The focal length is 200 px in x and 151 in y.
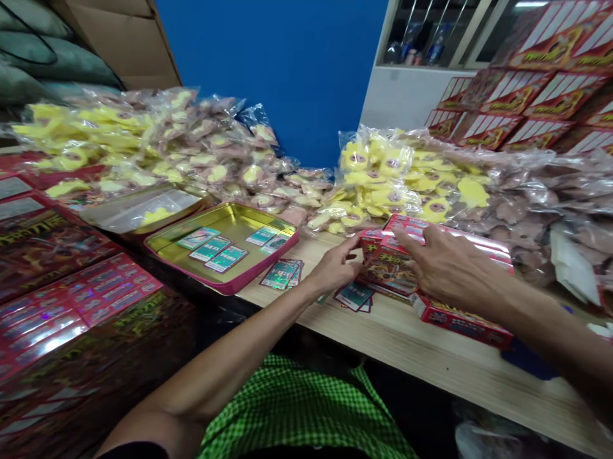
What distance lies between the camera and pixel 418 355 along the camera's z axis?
31.4cm

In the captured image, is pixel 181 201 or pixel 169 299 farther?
pixel 181 201

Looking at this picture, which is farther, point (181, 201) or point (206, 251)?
point (181, 201)

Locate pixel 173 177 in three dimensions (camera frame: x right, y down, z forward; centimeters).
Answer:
(-39.9, -21.0, 63.4)

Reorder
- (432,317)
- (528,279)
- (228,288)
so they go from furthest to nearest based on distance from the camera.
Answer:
(528,279), (228,288), (432,317)

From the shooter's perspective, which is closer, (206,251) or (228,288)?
(228,288)

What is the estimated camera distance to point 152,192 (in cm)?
60.8

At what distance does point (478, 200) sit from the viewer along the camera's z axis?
0.488 metres

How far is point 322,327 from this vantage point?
13.84 inches

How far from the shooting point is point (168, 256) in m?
0.490

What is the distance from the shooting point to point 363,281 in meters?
0.410

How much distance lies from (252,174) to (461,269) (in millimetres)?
606

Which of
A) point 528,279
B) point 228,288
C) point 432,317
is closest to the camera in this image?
point 432,317

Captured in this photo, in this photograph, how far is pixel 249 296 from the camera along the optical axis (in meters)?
0.404

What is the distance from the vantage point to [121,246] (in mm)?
445

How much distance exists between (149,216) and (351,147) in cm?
52.5

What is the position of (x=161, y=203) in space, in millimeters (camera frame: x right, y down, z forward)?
(-353, -84, 516)

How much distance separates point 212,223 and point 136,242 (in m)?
0.178

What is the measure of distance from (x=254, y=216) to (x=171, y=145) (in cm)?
39.7

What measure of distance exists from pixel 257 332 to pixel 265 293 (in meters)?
0.149

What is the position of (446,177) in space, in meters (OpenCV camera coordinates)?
(0.397, -0.195, 0.543)

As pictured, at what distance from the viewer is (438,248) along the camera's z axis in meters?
0.231

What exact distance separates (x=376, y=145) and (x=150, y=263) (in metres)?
0.660
